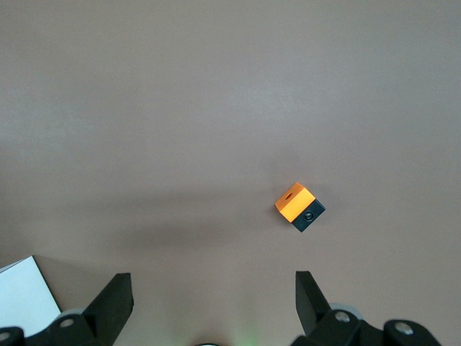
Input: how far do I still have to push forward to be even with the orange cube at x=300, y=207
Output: The orange cube at x=300, y=207: 39 cm.
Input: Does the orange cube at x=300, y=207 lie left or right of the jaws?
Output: Right!
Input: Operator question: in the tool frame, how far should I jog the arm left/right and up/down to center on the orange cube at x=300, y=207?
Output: The gripper should go 15 cm to the right and 5 cm down.
